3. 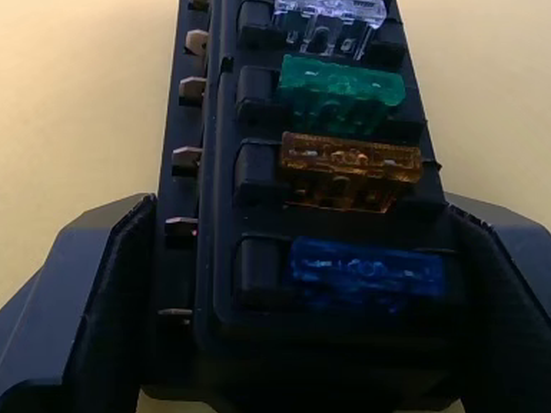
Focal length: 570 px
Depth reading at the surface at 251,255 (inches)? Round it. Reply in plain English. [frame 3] Around 3 inches.
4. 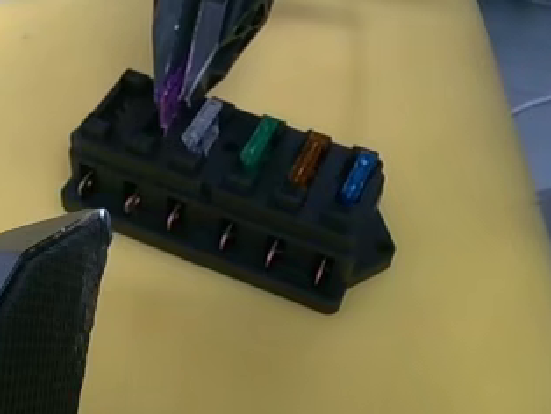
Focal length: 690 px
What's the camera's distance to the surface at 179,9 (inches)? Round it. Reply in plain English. It's roughly 8 inches from the lens.
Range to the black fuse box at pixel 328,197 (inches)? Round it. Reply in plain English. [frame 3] About 3 inches from the camera.
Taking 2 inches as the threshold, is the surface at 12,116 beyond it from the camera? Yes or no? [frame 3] Yes.
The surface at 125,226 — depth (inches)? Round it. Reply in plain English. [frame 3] Roughly 3 inches from the viewpoint.
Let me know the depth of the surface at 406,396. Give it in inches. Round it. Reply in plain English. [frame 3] Roughly 3 inches.
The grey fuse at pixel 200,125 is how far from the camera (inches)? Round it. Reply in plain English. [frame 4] Roughly 8 inches.
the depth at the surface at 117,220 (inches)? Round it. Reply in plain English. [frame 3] About 3 inches.
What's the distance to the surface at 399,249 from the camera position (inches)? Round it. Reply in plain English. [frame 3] 3 inches or so.
